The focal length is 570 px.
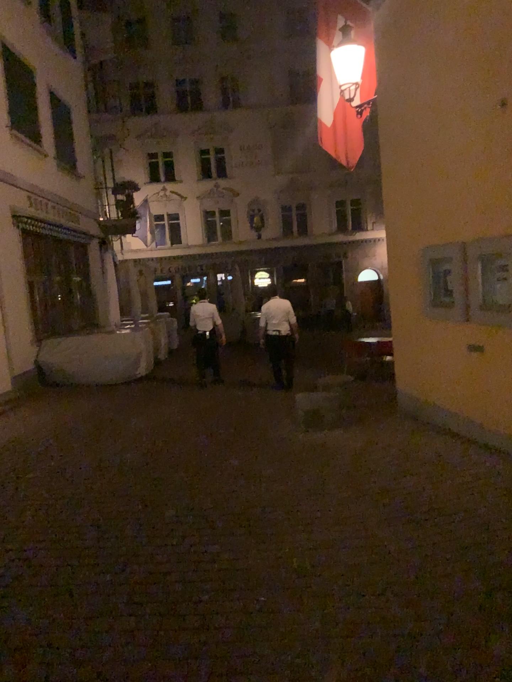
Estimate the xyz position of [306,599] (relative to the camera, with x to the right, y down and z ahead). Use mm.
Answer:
(247, 1267, 2703)

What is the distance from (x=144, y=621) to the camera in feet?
8.57

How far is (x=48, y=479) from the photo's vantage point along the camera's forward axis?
4.64m

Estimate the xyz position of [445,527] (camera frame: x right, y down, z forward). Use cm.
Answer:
(114, 116, 338)

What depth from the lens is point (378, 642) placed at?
2.37m

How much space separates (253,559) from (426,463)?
6.39ft

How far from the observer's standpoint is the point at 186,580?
116 inches

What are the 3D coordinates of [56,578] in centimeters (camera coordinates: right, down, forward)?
(-106, 131, 304)

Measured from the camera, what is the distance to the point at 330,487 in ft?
13.8

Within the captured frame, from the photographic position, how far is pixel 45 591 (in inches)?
114

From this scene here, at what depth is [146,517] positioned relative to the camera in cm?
381

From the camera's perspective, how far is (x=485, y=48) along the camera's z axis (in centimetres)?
436

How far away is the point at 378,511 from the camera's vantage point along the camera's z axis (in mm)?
3695

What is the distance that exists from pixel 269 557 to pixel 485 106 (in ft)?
12.2
